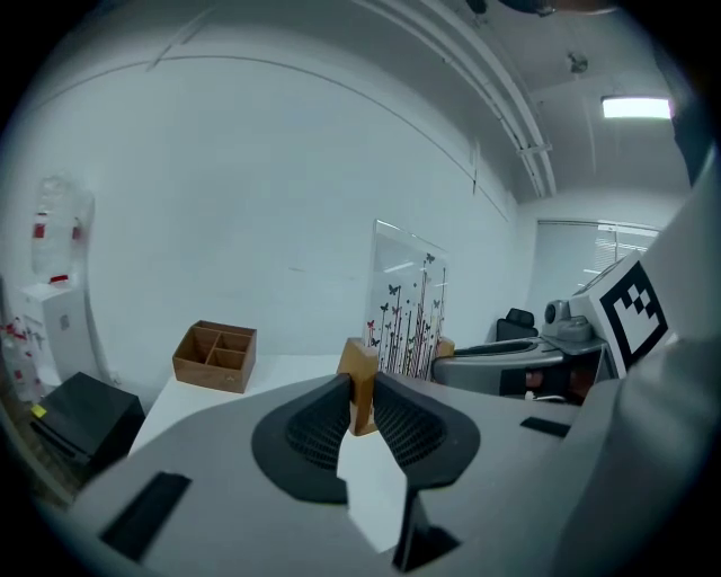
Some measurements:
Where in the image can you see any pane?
(408, 316)
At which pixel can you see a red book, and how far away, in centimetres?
Can't see any red book
